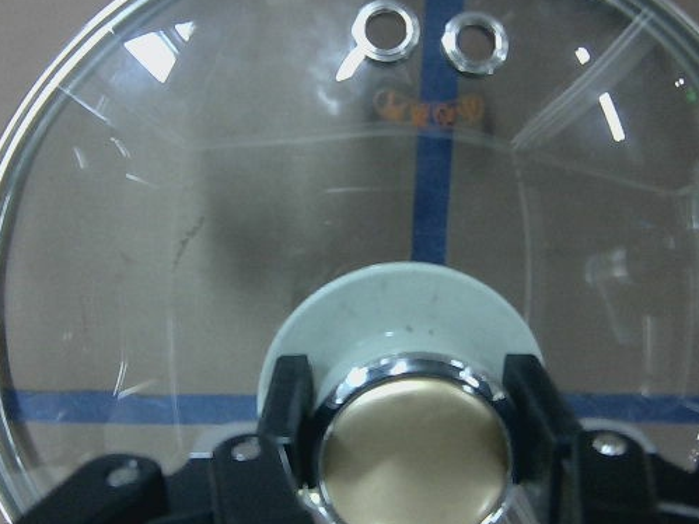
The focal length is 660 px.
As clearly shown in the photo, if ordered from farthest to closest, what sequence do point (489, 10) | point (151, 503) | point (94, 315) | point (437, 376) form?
point (94, 315), point (489, 10), point (437, 376), point (151, 503)

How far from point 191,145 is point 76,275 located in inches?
2.03

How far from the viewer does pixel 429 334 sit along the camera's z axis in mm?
148

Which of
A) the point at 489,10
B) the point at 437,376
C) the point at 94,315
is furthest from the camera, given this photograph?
the point at 94,315

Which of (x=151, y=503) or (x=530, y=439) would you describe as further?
(x=530, y=439)

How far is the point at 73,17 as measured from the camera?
0.173 meters

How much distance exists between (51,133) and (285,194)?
66mm

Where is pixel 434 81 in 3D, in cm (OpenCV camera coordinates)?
(2.4, -5.0, 17.9)

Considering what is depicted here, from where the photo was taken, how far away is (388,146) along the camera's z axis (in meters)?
0.184

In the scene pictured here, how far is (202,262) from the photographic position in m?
0.192

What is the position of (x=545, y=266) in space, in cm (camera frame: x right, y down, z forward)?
(5.8, 0.1, 19.4)

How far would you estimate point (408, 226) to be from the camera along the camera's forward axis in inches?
7.49

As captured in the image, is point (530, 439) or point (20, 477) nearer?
point (530, 439)

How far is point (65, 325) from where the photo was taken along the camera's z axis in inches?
7.72

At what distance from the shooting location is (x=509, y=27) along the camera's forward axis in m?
0.176

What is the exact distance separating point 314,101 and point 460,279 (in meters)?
0.065

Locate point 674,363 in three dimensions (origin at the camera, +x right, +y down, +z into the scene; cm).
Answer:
(10.1, 3.2, 20.4)

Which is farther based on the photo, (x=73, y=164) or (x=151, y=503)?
(x=73, y=164)

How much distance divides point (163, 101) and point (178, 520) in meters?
0.116

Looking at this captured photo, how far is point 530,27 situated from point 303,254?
0.090 m

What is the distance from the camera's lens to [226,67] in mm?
177

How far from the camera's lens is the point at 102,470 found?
0.105 m

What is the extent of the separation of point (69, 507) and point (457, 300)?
0.296ft
